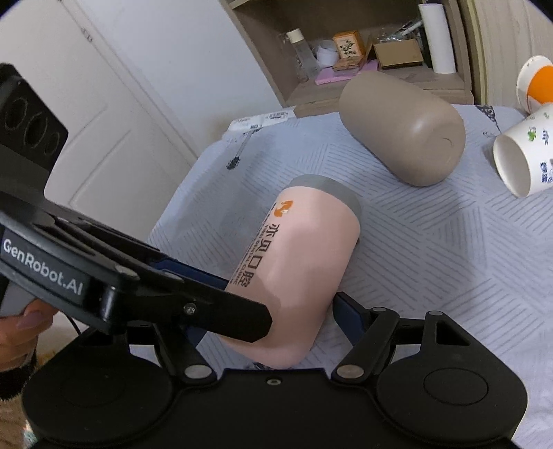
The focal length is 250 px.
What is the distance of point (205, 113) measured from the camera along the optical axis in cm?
116.9

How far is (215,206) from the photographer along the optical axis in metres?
0.298

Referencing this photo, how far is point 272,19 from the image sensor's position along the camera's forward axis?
52.8cm

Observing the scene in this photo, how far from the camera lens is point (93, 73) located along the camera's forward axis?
0.795m

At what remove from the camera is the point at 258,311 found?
10.0cm

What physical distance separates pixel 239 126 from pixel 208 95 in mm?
357

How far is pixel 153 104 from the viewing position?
43.61 inches

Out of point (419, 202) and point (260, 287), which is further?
point (419, 202)

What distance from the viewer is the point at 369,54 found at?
1.828ft

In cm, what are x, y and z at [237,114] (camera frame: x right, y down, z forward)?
(-17.0, -59.8, 112.8)

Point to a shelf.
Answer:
[371, 22]

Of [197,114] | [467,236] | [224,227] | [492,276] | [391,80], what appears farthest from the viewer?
[197,114]

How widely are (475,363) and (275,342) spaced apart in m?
0.094

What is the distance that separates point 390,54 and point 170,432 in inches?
28.28

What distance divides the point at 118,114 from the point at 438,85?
1.272 metres

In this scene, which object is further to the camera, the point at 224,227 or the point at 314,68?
the point at 314,68

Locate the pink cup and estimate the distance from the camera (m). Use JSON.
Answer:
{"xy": [304, 263], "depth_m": 0.132}

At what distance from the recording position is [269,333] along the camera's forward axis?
0.395 feet

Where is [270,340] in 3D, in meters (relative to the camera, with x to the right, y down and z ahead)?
(-0.001, 0.050, 0.121)
